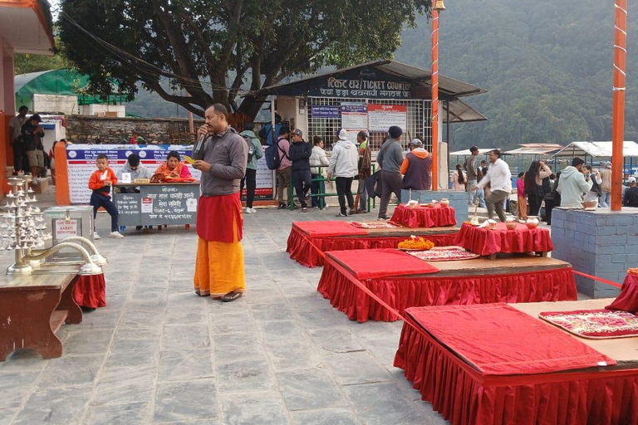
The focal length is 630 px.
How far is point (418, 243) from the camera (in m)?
6.590
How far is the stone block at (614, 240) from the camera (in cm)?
614.8
